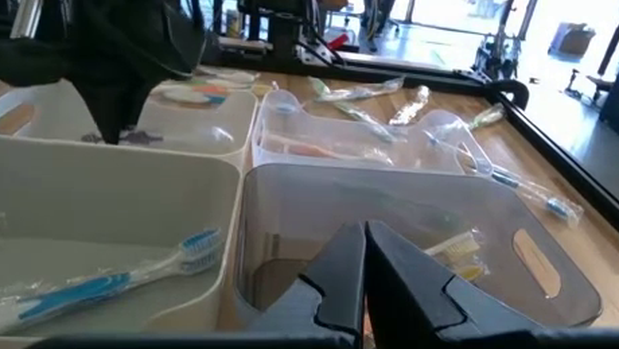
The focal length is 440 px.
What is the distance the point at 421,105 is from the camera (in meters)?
0.666

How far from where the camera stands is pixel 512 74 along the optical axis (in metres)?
3.065

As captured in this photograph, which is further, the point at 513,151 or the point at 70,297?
the point at 513,151

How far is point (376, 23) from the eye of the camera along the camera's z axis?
3805 mm

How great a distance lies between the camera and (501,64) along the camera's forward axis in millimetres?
3166

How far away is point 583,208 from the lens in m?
0.470

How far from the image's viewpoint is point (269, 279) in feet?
1.062

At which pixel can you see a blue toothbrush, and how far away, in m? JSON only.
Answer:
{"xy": [104, 283], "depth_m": 0.279}

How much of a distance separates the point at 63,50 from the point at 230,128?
15.6 centimetres

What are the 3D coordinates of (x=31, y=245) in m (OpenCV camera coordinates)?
(-0.197, 0.051, 0.320)

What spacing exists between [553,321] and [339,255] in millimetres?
231

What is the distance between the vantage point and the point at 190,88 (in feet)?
2.004

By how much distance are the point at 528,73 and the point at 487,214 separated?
3968mm

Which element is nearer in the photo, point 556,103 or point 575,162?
point 575,162

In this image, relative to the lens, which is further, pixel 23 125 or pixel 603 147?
pixel 603 147

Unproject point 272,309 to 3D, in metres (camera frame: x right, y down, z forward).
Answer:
(-0.005, 0.020, 0.066)

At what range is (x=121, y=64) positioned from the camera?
1.125 ft

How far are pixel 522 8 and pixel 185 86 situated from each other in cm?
393.0
